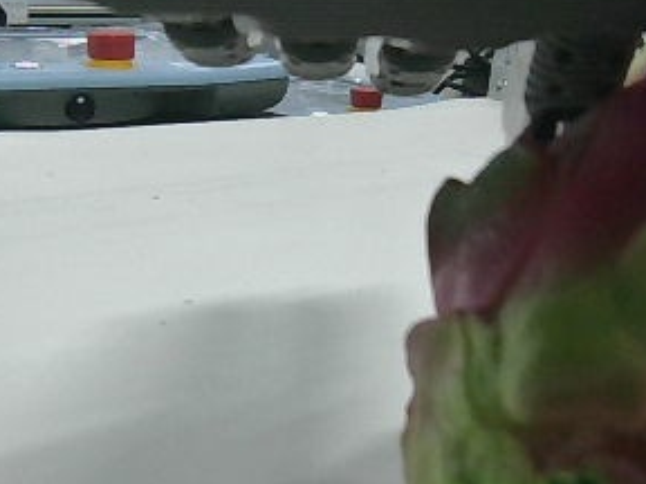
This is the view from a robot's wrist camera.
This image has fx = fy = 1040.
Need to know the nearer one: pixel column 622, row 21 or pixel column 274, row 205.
Pixel column 622, row 21.
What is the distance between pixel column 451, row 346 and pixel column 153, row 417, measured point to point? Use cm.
12 cm.
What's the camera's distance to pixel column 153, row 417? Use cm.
23 cm.
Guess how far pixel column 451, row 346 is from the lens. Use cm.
12 cm.
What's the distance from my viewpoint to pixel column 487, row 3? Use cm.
10 cm.
